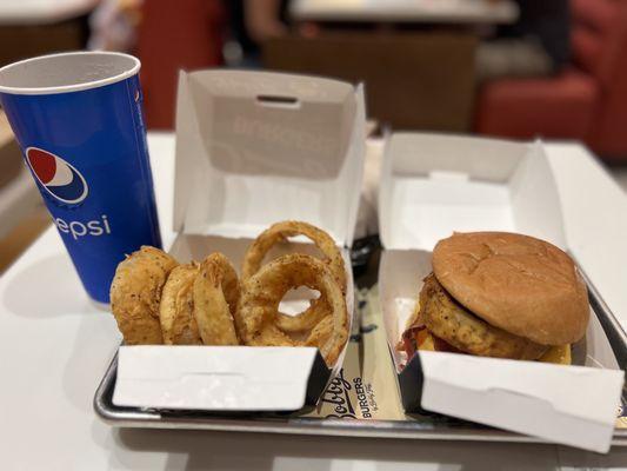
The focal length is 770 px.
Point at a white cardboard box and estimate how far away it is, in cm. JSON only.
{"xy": [238, 200], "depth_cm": 63.3}
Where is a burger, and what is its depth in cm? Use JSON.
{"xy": [500, 300], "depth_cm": 45.4}
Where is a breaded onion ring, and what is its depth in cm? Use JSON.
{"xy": [273, 293], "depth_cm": 50.4}
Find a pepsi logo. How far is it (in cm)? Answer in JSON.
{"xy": [57, 176], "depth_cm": 48.4}
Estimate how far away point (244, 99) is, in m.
0.604
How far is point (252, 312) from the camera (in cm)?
48.8
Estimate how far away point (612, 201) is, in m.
0.710
